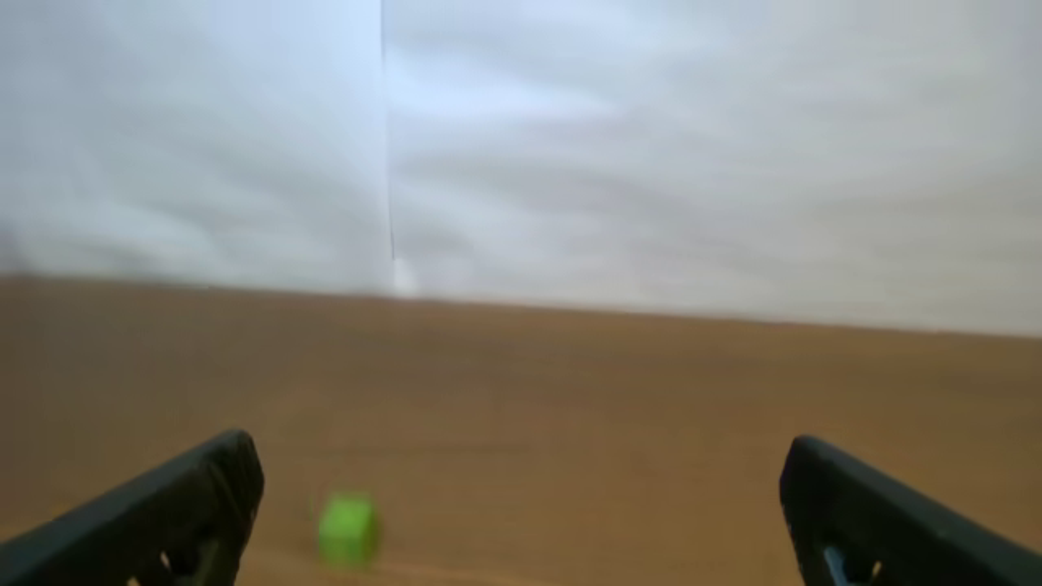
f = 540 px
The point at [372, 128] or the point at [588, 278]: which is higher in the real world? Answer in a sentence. It's the point at [372, 128].
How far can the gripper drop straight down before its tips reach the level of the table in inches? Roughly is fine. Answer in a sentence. The drop is 8 inches.
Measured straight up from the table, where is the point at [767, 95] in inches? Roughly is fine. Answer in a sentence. It's 10 inches up.
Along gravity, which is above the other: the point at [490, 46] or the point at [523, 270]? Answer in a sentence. The point at [490, 46] is higher.
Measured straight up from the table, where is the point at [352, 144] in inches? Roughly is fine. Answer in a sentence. Its height is 7 inches.
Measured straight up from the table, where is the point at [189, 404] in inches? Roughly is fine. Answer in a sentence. Its height is 0 inches.
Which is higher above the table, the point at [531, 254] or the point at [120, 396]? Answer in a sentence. The point at [531, 254] is higher.
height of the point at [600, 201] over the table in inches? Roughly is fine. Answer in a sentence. Its height is 5 inches.
